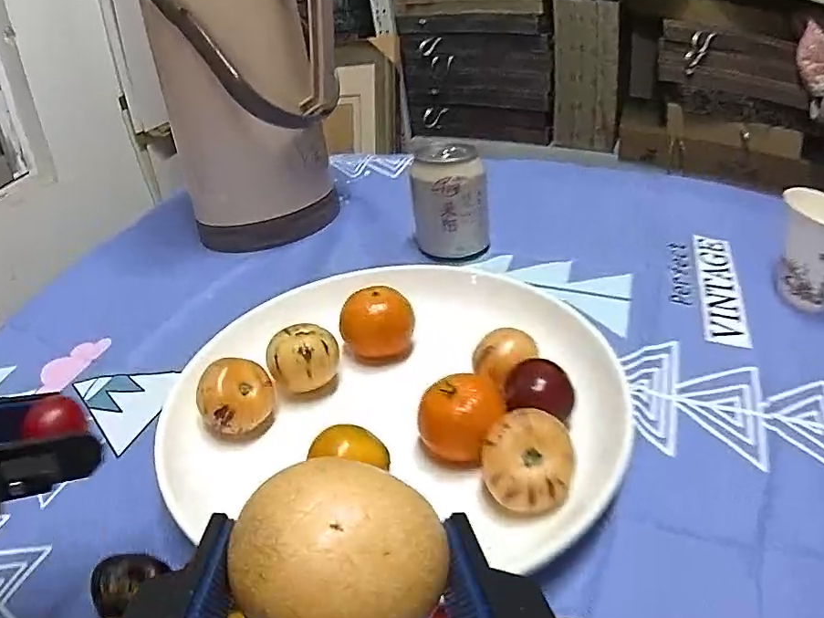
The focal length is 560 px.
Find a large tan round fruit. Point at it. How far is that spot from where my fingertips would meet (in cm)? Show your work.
Where the fingertips would meet: pixel (341, 545), depth ~ 12.9 cm
Large tan round fruit: pixel (337, 561), depth ~ 9.7 cm
Ahead = object depth - fingertip depth = 9.7 - 12.9 = -3.2 cm
Right of the fingertips ~ -0.1 cm
Down from the fingertips ~ -0.6 cm
Total distance = sqrt(ahead**2 + right**2 + down**2) = sqrt((-3.2)**2 + (-0.1)**2 + (-0.6)**2) = 3.3 cm
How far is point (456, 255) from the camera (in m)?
0.461
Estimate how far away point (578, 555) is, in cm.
24.0
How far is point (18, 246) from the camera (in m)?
1.269
